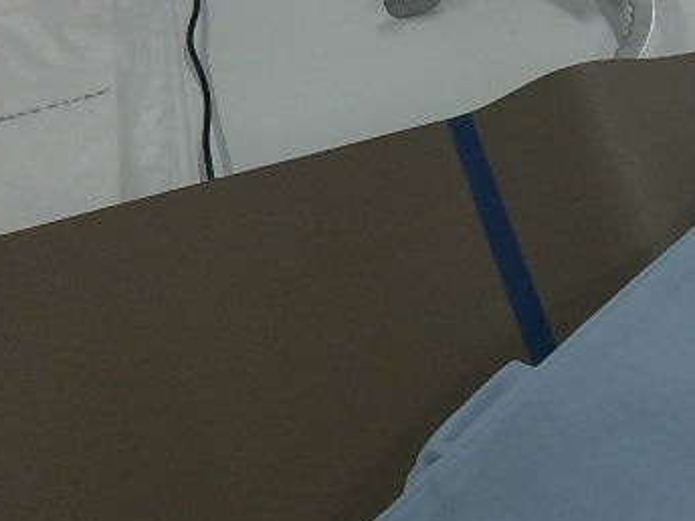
Query: So how far away from us is the spot at pixel (427, 160) in this picture, in cm? No need to be exact. Reply in plain English.
Result: The spot at pixel (427, 160) is at a depth of 37 centimetres.
Query: What's the camera depth reading for the spot at pixel (126, 160), in cm? No need to be exact. Reply in plain English.
Result: The spot at pixel (126, 160) lies at roughly 53 centimetres from the camera.
Query: camera to the spot at pixel (516, 251) distance pls
In cm, please. No need to be exact. Reply in plain English.
Result: From the viewpoint of this photo, the spot at pixel (516, 251) is 34 centimetres away.
Query: How far off is the spot at pixel (576, 267) from whoever took this picture, in cm? No need to be exact. Reply in plain English.
Result: From the lens, the spot at pixel (576, 267) is about 33 centimetres away.
Query: Would you say the spot at pixel (298, 223) sits under 59 centimetres away from the camera? True or false?
Result: True.
Query: Tell me how far into the scene the spot at pixel (85, 289) sits, measured from the camera. In cm, please. No need to be exact. Reply in plain English.
Result: By my estimate, the spot at pixel (85, 289) is 36 centimetres from the camera.
